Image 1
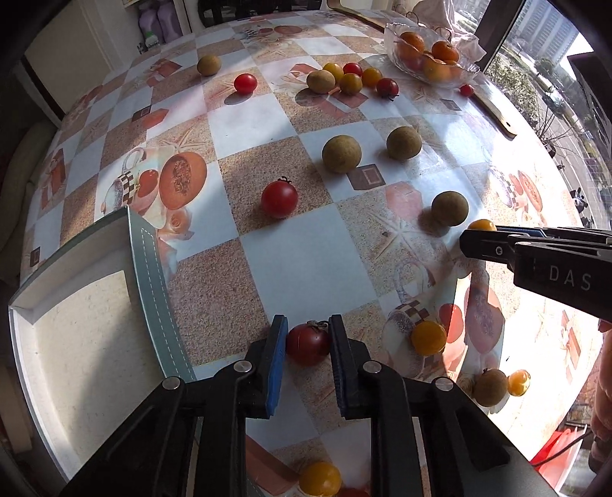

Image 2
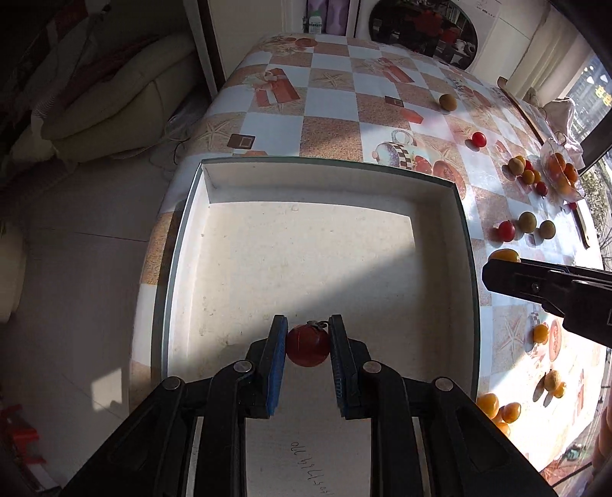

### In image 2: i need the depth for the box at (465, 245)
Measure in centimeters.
Maybe 15.1 centimetres.

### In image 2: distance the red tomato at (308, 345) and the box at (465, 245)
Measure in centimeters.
Close to 13.7 centimetres.

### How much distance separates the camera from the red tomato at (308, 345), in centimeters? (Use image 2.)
I'd say 10.9 centimetres.

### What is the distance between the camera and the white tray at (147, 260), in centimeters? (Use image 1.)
Estimated at 11.4 centimetres.

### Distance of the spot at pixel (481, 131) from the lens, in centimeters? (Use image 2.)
24.3 centimetres or so.

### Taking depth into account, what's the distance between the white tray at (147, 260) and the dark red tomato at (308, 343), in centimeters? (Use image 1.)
Around 10.1 centimetres.

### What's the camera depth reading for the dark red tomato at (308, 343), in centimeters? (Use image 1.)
It's 10.9 centimetres away.

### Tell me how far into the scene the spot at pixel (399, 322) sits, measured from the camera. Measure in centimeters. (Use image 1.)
Roughly 13.1 centimetres.

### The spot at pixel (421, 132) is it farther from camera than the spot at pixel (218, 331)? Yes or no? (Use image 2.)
Yes

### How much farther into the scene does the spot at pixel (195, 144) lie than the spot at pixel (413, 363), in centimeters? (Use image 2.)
5.4 centimetres.

